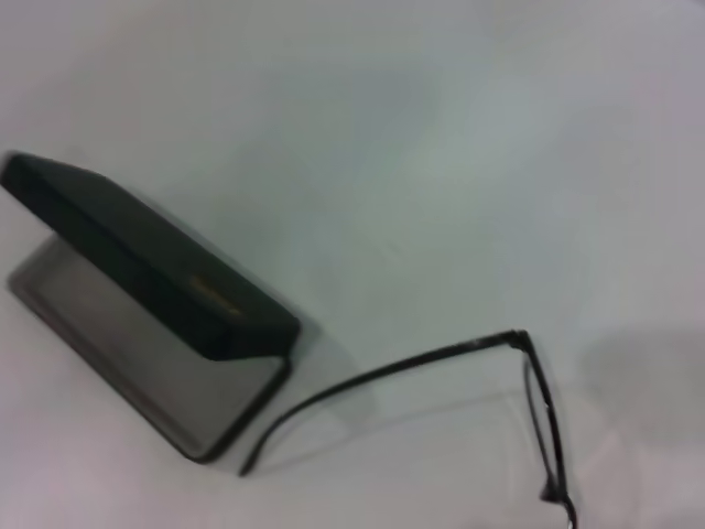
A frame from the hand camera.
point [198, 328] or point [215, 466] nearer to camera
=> Point [198, 328]
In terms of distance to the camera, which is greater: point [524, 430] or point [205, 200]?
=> Point [205, 200]
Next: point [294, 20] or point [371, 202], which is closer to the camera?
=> Point [371, 202]
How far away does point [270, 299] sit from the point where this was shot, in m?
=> 0.360 metres
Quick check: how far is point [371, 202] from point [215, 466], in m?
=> 0.166 metres
